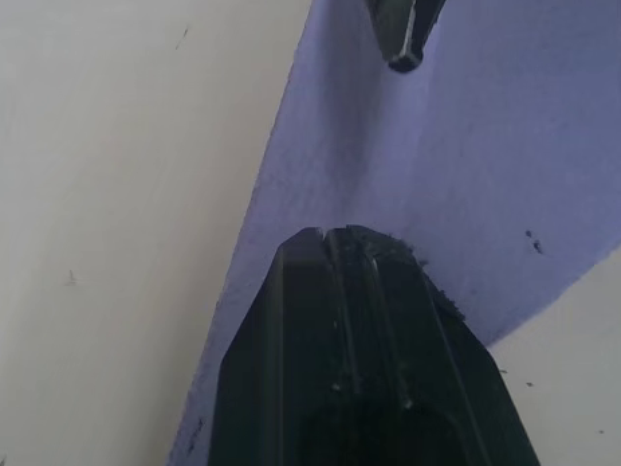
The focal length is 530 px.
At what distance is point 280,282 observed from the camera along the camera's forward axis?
0.07 meters

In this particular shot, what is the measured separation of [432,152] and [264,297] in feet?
0.16

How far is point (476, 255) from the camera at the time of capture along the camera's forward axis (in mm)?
91

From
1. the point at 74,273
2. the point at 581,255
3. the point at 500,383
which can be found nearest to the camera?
the point at 500,383

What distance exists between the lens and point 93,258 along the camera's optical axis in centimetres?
11.8

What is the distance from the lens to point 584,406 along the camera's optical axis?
0.09 meters

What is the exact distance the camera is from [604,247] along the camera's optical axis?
0.09 m

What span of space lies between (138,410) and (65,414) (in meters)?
0.01

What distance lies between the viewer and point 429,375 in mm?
62

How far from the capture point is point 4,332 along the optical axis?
112 mm

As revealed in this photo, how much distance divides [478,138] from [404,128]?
15 mm

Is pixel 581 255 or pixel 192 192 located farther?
pixel 192 192

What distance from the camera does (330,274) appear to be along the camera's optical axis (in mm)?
73

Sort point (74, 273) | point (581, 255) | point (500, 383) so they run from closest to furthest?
point (500, 383)
point (581, 255)
point (74, 273)

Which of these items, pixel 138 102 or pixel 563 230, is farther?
pixel 138 102

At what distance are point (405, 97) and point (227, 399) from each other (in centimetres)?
7.2

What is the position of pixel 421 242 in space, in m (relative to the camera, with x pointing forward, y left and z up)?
(0.096, -0.020, -0.002)

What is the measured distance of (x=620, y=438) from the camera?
0.309 feet

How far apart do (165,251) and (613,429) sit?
0.09 m

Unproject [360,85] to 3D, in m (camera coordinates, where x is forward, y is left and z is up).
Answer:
(0.112, -0.011, 0.032)

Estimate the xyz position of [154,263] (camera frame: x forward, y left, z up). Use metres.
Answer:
(0.114, 0.034, -0.007)

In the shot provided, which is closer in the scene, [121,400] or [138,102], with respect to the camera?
[121,400]
